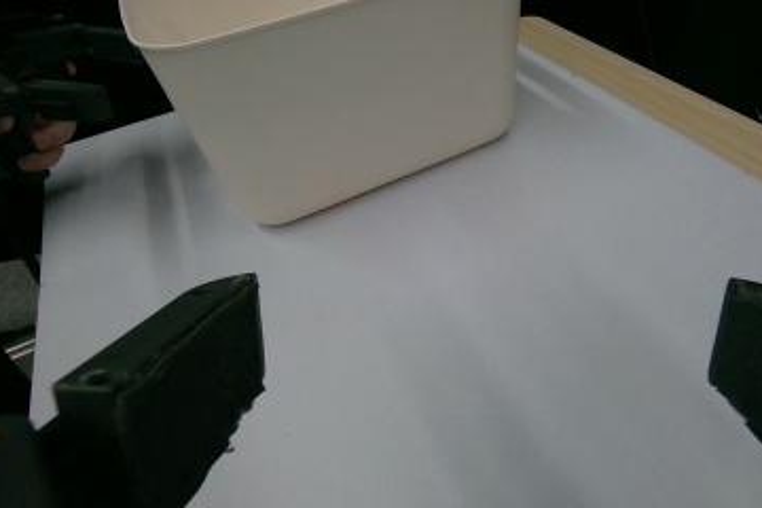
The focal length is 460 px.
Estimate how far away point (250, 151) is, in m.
0.30
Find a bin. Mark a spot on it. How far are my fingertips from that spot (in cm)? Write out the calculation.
Where the fingertips would meet: at (476, 280), depth ~ 11.2 cm
Bin: at (341, 96), depth ~ 30.0 cm
Forward = object depth - fingertip depth = 30.0 - 11.2 = 18.8 cm
Right of the fingertips ~ -7.3 cm
Down from the fingertips ~ -10.9 cm
Distance = sqrt(forward**2 + right**2 + down**2) = sqrt(18.8**2 + (-7.3)**2 + (-10.9)**2) = 22.9 cm
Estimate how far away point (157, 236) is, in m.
0.37
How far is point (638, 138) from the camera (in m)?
0.39
